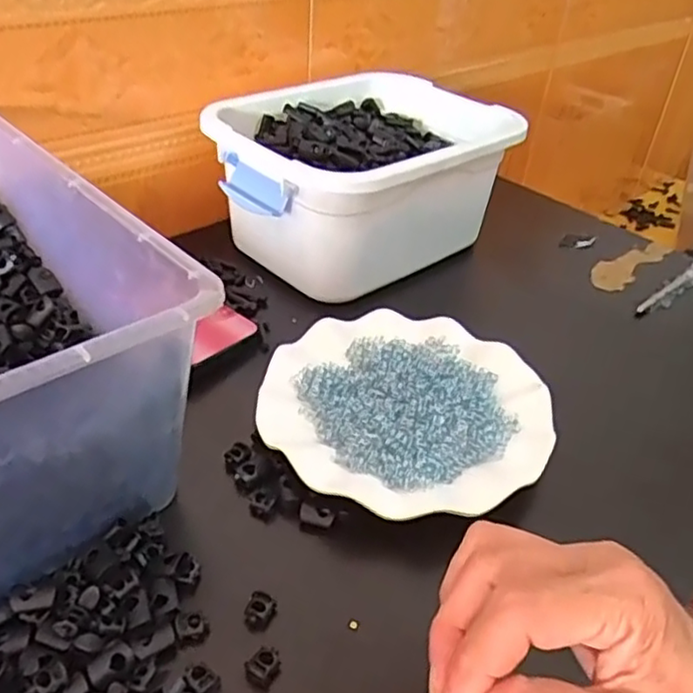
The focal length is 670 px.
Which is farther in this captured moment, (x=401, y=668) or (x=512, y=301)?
(x=512, y=301)

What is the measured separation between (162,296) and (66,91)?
0.832ft

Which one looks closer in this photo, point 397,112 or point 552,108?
point 397,112

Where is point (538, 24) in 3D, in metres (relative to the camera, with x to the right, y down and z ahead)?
(0.243, -0.408, 0.850)

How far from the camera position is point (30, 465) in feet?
0.940

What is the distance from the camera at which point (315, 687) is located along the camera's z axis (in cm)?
32.3

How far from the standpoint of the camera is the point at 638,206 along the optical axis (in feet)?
4.103

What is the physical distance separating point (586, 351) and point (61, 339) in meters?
0.450

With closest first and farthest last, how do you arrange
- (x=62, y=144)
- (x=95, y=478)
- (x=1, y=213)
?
(x=95, y=478) < (x=1, y=213) < (x=62, y=144)

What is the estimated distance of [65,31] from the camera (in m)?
0.478

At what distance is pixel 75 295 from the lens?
1.375 ft

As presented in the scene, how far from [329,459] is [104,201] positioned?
0.637 ft

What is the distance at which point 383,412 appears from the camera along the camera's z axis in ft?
1.391

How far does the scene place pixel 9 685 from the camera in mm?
290

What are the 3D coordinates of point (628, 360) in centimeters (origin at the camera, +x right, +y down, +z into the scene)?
(25.8, 1.3, 61.5)

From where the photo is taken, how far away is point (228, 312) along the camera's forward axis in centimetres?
50.8

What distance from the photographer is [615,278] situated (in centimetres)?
61.4

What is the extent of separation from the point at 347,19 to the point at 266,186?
230 mm

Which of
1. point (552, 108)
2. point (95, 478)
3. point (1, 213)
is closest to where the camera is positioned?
point (95, 478)

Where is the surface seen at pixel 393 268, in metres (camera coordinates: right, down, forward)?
(0.040, -0.066, 0.573)

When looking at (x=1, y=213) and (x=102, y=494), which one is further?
(x=1, y=213)

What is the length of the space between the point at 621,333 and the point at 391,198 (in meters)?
0.253

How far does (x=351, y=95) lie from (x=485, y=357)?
1.011 ft
